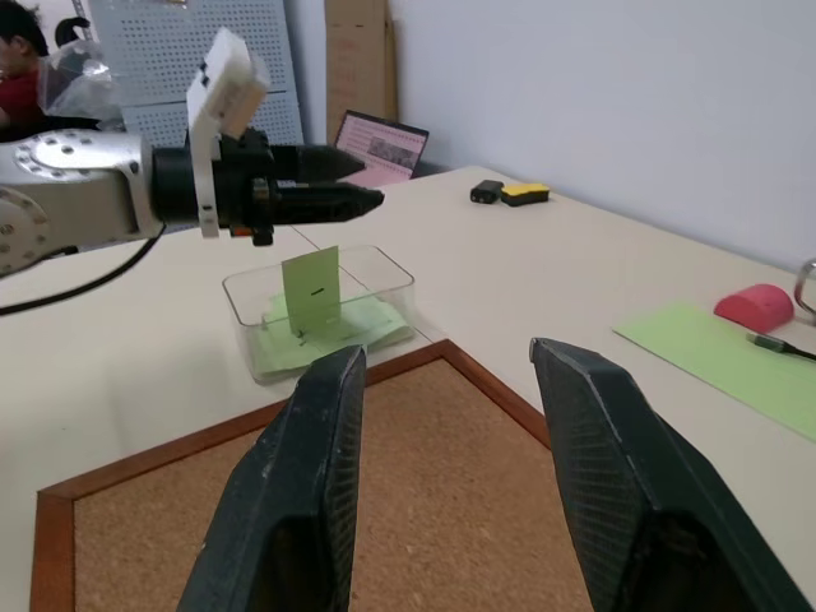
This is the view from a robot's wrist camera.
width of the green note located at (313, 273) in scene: 5 cm
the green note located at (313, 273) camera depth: 42 cm
